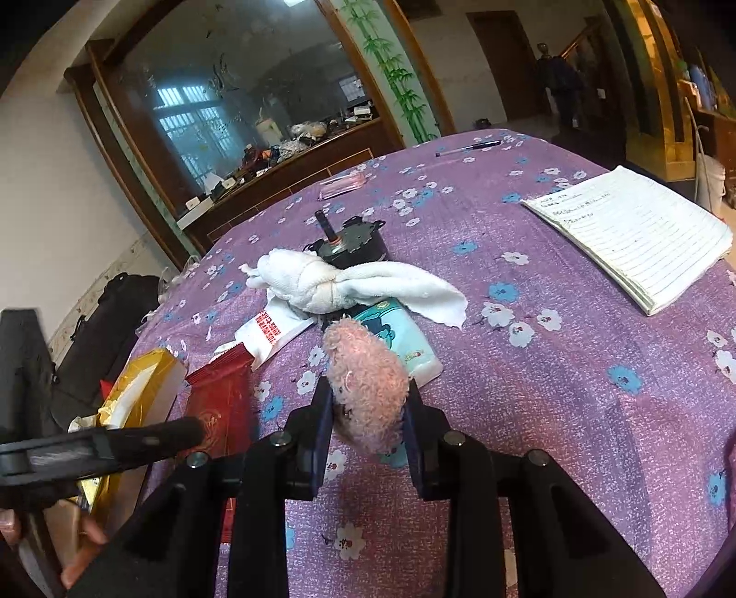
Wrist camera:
What's the depth of the teal tissue pack at <410, 340> in this frame (centimetres)? A rough figure will do. Say it as you would aloud.
Seventeen centimetres.

Work out how far the knotted white towel at <350, 284> is from the camera's viewpoint. Give it in centimetres. A rough figure will do. Say it as you would aloud.
Twenty centimetres.

Estimate the distance between the camera and the pink fuzzy plush at <368, 391>. Give it in centimetres. A rough figure will do. Say it as you would aloud.
Ten centimetres.

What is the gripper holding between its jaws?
A fuzzy pink object

depth of the spot at <350, 241>
Give it in centimetres. A rough figure will do. Say it as you would aloud.
Twenty-three centimetres.

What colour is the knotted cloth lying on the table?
White

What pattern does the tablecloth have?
White and blue flowers

